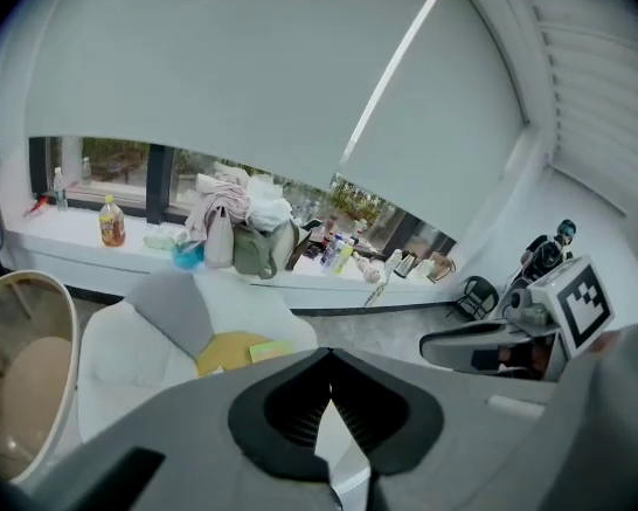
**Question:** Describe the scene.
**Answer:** A bright room has windows with pale blinds partly lowered over a long white sill crowded with bottles, bags and cloth. Below the sill are a pale seat with a yellow item on it and a round-backed chair at the left. On the right are a black chair and a white box with a black-and-white square marker.

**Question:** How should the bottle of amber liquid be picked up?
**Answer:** Grip it around the body and keep it upright

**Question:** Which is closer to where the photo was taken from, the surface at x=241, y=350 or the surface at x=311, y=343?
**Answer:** The surface at x=241, y=350

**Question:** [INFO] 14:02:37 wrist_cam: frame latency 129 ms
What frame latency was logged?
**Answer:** 129 ms

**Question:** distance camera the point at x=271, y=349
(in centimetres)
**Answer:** About 61.0 cm

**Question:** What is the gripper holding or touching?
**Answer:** Possibly a white, pointed piece between its jaws

